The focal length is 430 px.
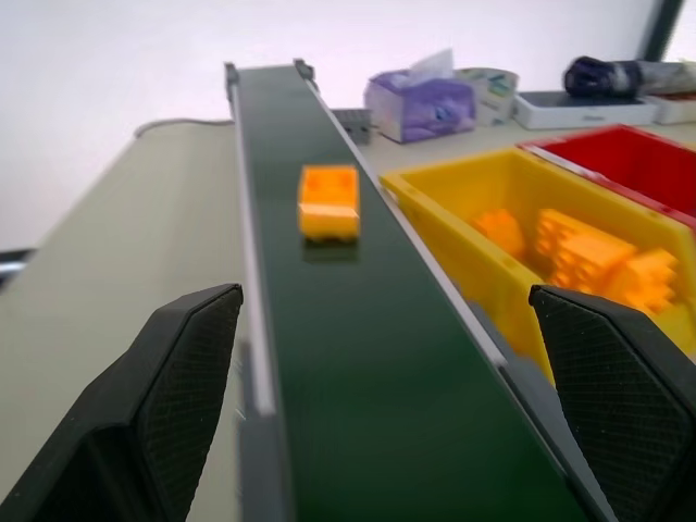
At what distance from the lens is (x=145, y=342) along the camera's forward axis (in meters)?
0.070

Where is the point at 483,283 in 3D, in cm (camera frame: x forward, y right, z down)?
(21.9, 6.9, 1.1)

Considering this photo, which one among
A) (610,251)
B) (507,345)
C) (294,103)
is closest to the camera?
(507,345)

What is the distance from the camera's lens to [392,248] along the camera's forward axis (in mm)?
223

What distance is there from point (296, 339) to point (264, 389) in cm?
2.5

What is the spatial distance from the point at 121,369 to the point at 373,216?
7.78 inches

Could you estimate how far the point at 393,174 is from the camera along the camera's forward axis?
0.939 ft

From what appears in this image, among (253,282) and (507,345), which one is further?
(253,282)

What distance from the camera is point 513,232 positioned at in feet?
1.061

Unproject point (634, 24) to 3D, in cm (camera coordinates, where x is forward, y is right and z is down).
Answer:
(83.0, 56.2, -46.8)

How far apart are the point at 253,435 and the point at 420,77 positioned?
51.7cm

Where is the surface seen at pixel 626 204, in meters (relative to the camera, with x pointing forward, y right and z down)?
(0.250, 0.164, -0.034)

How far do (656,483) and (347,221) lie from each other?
7.13 inches

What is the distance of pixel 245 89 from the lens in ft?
1.717

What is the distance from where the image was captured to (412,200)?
258 millimetres

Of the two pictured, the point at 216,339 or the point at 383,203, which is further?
the point at 383,203

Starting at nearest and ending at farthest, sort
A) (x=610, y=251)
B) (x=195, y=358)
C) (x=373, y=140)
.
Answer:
(x=195, y=358) < (x=610, y=251) < (x=373, y=140)

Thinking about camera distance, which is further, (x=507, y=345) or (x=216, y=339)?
(x=507, y=345)

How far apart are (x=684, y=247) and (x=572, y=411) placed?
19.8 cm

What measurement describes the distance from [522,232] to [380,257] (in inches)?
6.39

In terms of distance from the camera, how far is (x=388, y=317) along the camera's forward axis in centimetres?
17.8

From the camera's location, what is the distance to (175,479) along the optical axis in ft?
0.217

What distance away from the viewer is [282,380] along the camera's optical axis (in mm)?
153
